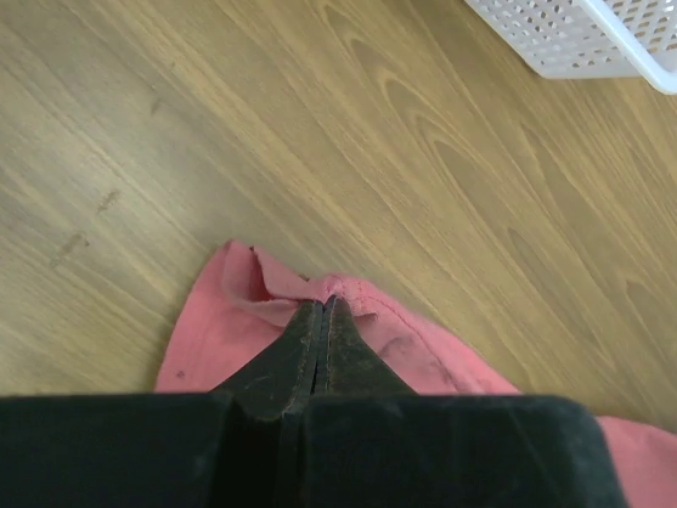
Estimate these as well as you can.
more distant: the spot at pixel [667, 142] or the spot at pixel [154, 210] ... the spot at pixel [667, 142]
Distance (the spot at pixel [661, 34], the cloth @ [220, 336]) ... 0.371 m
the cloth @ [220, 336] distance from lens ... 0.276 m
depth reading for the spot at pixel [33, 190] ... 0.243 m
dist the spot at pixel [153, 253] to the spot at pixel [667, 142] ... 0.492 m
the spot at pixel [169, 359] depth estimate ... 0.264 m
